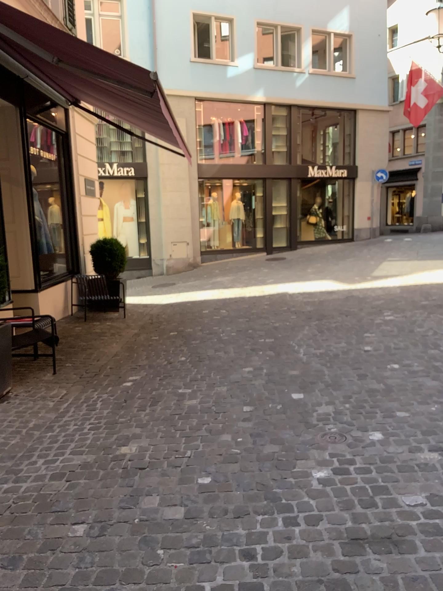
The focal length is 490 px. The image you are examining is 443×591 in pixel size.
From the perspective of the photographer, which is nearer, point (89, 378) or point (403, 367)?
point (403, 367)

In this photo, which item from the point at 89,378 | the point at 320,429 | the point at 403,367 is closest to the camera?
the point at 320,429

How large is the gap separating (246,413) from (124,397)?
1136 mm

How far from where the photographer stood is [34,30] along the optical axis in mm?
3840

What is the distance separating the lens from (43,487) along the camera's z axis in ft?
8.74

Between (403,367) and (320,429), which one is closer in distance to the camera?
(320,429)

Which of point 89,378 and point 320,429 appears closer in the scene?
point 320,429

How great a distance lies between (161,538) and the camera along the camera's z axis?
212cm

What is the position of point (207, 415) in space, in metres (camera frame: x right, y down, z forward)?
(-0.10, 0.86, 3.47)

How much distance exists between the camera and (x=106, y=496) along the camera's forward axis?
2496mm

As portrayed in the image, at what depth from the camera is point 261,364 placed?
15.1 ft

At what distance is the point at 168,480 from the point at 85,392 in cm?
188

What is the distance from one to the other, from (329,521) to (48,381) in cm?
328

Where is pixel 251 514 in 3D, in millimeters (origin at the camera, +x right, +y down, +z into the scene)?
(132, 1006, 2246)

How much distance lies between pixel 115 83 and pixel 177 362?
8.73 feet

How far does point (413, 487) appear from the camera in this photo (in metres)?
2.36

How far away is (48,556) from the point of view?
2068 mm

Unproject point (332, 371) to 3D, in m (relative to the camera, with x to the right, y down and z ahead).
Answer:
(0.94, 0.66, 4.21)

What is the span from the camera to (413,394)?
354cm

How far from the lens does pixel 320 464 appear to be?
104 inches

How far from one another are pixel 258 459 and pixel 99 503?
2.87ft

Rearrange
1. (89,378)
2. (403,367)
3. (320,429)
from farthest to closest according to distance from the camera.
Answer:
(89,378) > (403,367) > (320,429)

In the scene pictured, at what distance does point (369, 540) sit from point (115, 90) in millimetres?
4048
